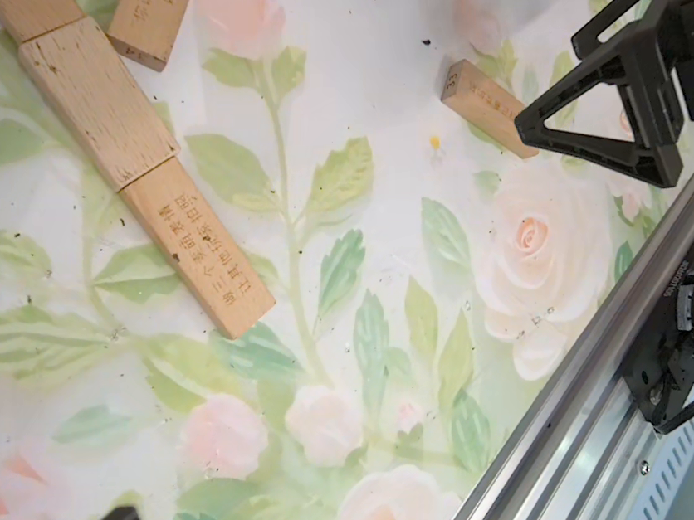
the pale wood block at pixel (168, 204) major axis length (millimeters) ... 74
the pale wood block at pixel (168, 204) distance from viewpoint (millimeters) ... 232
